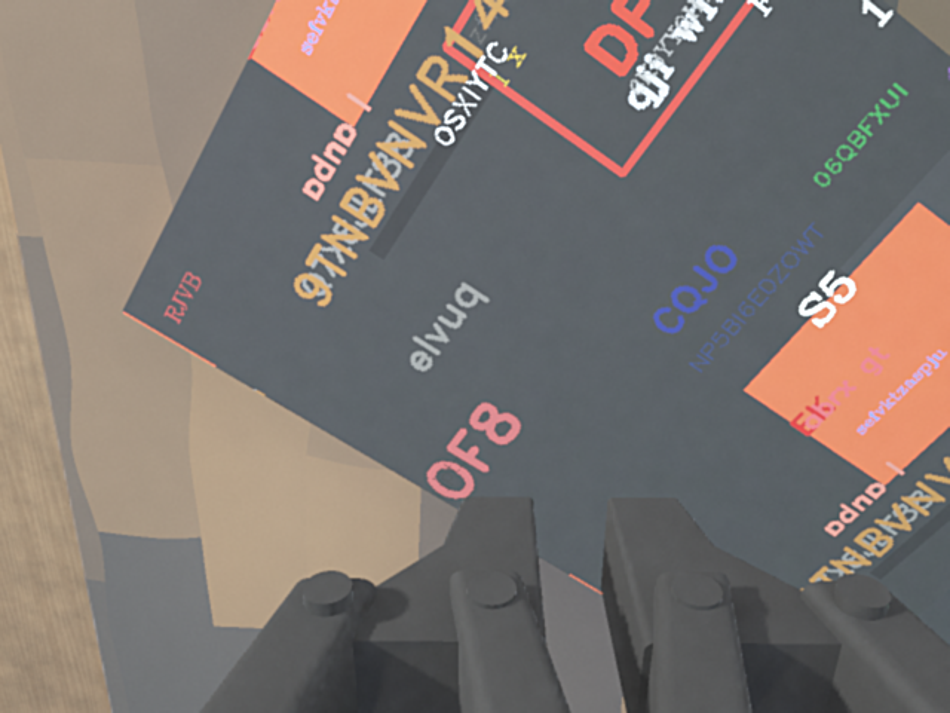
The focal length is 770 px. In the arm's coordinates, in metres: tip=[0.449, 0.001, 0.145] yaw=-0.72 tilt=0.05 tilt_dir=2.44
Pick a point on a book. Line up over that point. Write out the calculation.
Book: at (597, 265)
Going straight down, the gripper lands at: (546, 284)
Error right in the image: about 0.012 m
Error up in the image: about 0.005 m
Image right, in the arm's axes = (cos(yaw), sin(yaw)) = (cos(-0.72), sin(-0.72)) = (0.752, -0.659)
Image up, in the arm's axes = (-sin(yaw), cos(yaw)) = (0.659, 0.752)
Move = error right * image right + error up * image up = 0.012 * (0.752, -0.659) + 0.005 * (0.659, 0.752) = (0.012, -0.004) m
Target = tip + move = (0.449, 0.001) + (0.012, -0.004) = (0.461, -0.003) m
Distance to move = sqrt(0.012^2 + (-0.004)^2) = 0.013 m
Lined up to begin with (within 0.02 m)? 0.013 < 0.02, so yes
